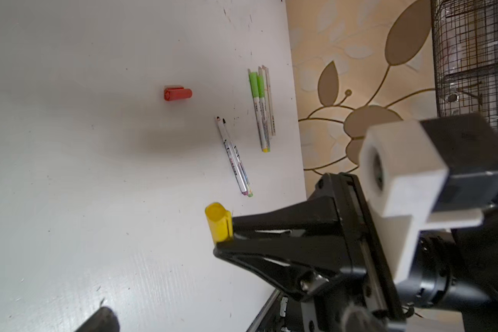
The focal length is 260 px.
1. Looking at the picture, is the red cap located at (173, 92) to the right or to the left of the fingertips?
left
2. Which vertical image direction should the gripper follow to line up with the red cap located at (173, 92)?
up
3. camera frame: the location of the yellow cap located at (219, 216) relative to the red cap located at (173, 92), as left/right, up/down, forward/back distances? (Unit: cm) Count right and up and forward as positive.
6.2, -11.3, -15.0
